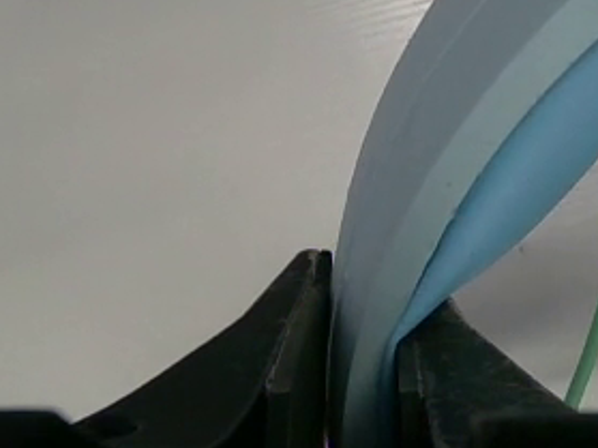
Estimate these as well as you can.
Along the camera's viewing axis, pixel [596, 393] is 332 mm out.
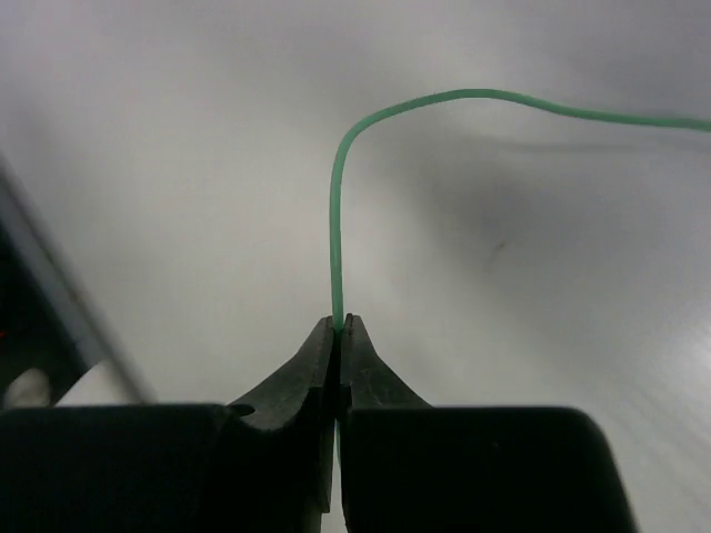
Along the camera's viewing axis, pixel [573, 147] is 185 mm out.
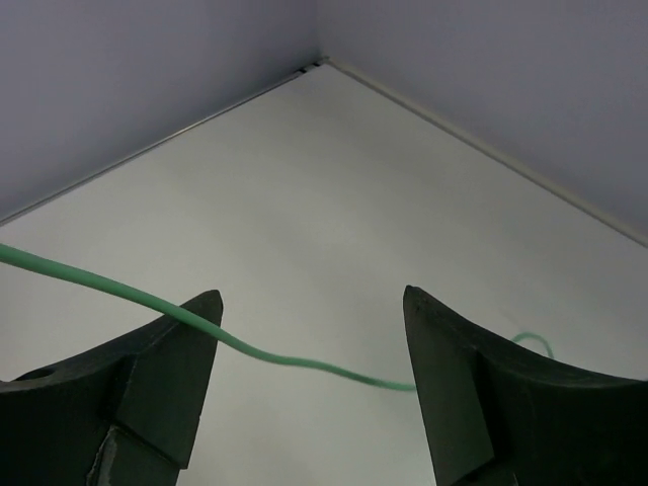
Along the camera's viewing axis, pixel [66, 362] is 83 mm out.
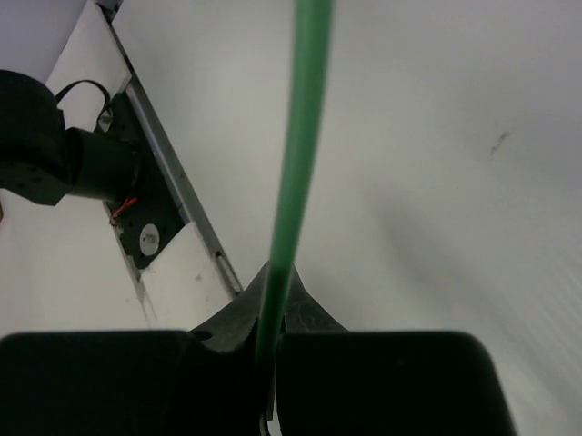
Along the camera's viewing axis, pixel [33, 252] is 529 mm out.
